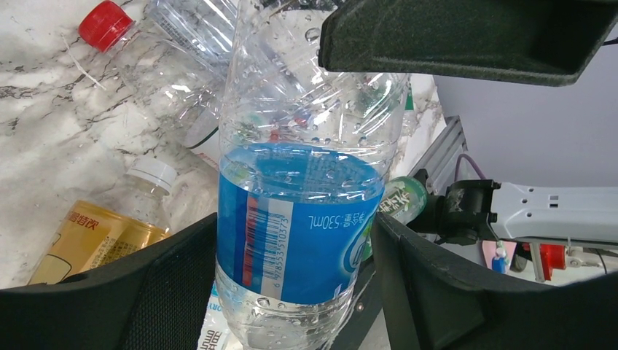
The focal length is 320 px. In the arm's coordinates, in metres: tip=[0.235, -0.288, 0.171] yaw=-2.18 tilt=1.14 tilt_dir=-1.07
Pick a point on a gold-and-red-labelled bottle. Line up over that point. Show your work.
Gold-and-red-labelled bottle: pixel (114, 222)
Where the gripper would land: (167, 211)
Gap right in the picture ~ -0.053 m
Gap up in the picture ~ -0.005 m
Picture right, in the arm's axes = (cos(yaw), sin(yaw)) = (cos(-2.18), sin(-2.18)) = (-0.572, -0.820)
Picture up, in the arm's axes = (-sin(yaw), cos(yaw)) = (0.820, -0.572)
Move = gap right * picture right + gap up * picture up = -0.053 * (-0.572, -0.820) + (-0.005) * (0.820, -0.572) = (0.026, 0.046) m
Goal = tip + move = (0.235, -0.288) + (0.026, 0.046) = (0.261, -0.242) m
Length of the move = sqrt(0.026**2 + 0.046**2) = 0.053 m
Lined up before moving (within 0.02 m)? 0.053 >= 0.02, so no
